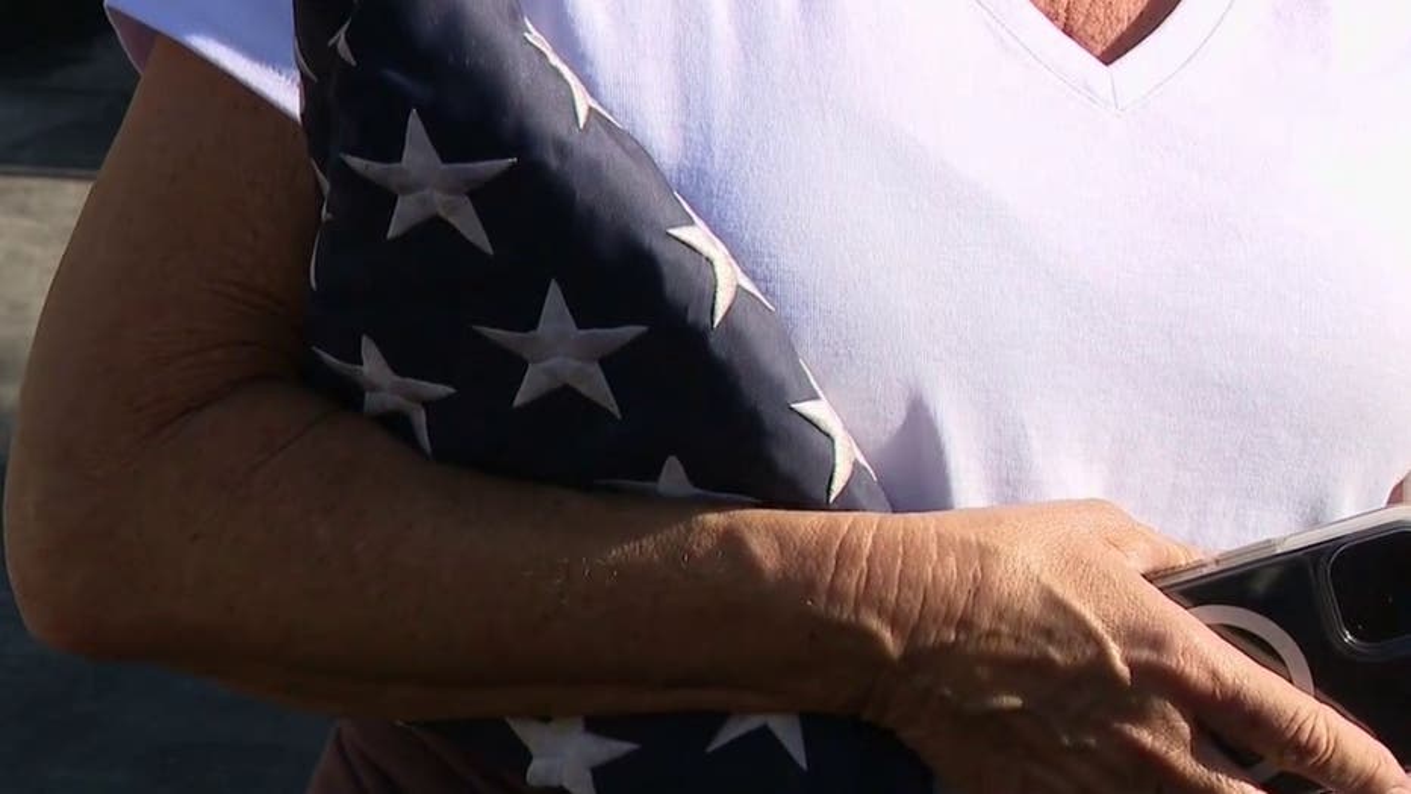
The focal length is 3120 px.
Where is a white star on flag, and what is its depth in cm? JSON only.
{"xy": [432, 185], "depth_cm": 93.0}
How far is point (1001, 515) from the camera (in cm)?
98.9
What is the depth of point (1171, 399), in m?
1.01
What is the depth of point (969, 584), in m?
0.98
